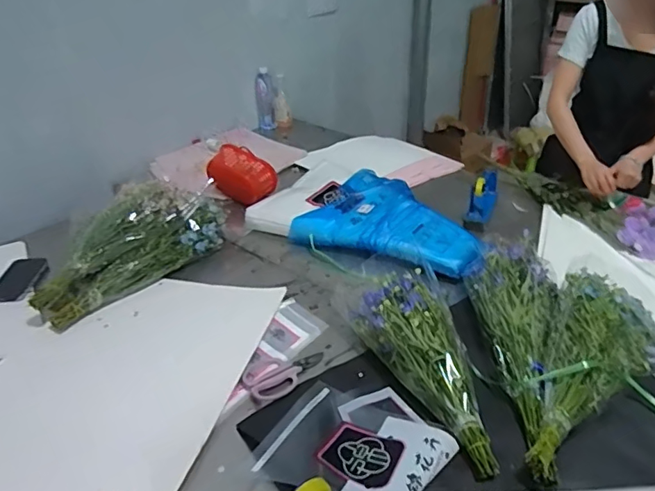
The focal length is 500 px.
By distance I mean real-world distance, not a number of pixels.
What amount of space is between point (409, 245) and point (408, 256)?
0.091 feet

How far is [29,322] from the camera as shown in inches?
42.83

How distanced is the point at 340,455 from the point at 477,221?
82.7 centimetres

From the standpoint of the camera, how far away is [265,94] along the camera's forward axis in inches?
78.84

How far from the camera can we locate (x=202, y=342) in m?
1.101

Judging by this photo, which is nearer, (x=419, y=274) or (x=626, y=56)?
(x=419, y=274)

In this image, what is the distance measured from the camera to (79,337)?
1076 millimetres

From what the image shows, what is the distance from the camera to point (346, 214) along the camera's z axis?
4.326 ft

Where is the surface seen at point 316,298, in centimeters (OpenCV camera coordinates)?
(-2.0, 12.0, 116.8)

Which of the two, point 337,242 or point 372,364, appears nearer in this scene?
point 372,364

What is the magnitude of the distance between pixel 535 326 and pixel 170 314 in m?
0.749

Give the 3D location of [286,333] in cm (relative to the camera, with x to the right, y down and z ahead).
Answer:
(-7.8, 17.8, 105.4)

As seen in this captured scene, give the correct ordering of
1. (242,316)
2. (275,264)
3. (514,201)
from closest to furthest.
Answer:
(242,316) → (275,264) → (514,201)

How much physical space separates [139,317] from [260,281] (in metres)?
0.266

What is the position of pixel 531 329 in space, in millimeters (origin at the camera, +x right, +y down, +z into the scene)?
(390, 161, 929)

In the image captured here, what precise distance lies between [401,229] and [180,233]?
1.744ft

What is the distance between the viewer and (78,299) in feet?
3.614

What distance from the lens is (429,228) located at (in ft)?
4.114

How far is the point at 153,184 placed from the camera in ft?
4.217

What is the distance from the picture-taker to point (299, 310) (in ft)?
3.656

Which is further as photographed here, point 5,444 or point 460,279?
point 460,279

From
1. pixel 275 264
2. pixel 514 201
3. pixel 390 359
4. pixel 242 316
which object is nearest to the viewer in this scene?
pixel 390 359

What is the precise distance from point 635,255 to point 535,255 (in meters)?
0.347
